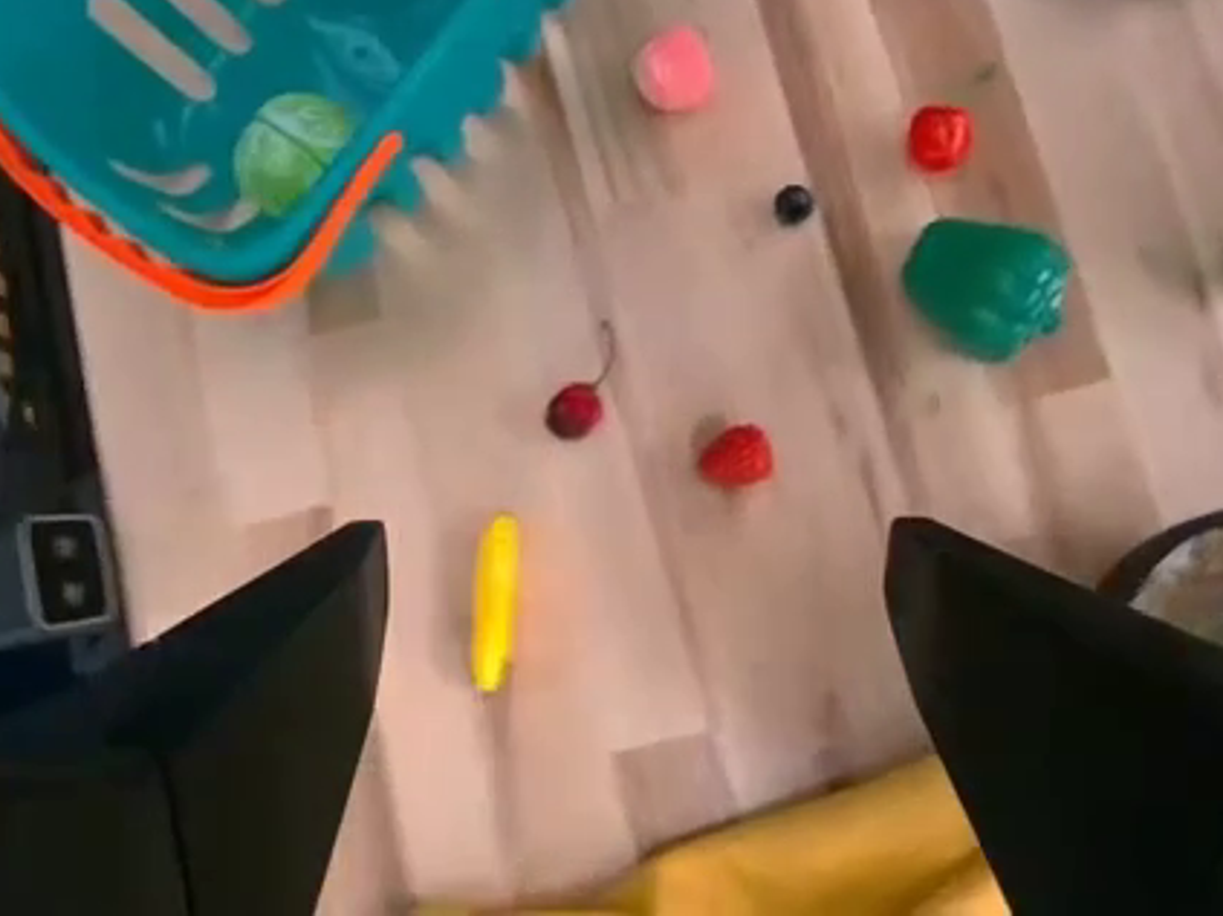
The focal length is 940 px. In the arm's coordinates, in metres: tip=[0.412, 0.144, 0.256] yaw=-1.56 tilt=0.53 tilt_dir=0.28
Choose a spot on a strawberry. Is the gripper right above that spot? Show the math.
Strawberry: pixel (735, 458)
Where the gripper would land: (690, 546)
Gap right in the image ≈ 0.017 m
Gap up in the image ≈ 0.033 m
Image right, in the arm's axes = (cos(yaw), sin(yaw)) = (cos(-1.56), sin(-1.56)) = (0.011, -1.000)
Image up, in the arm's axes = (-sin(yaw), cos(yaw)) = (1.000, 0.011)
Move = gap right × image right + gap up × image up = 0.017 × (0.011, -1.000) + 0.033 × (1.000, 0.011) = (0.033, -0.017) m
Target = tip + move = (0.412, 0.144) + (0.033, -0.017) = (0.445, 0.127) m
Length of the move = √(0.033² + (-0.017)²) = 0.037 m
Lined up (within 0.02 m)? 0.037 ≥ 0.02, so no
